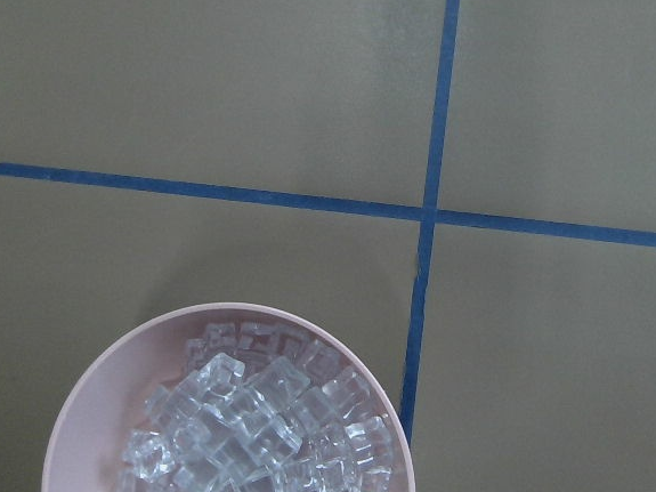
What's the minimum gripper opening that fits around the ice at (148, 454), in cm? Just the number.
2.5

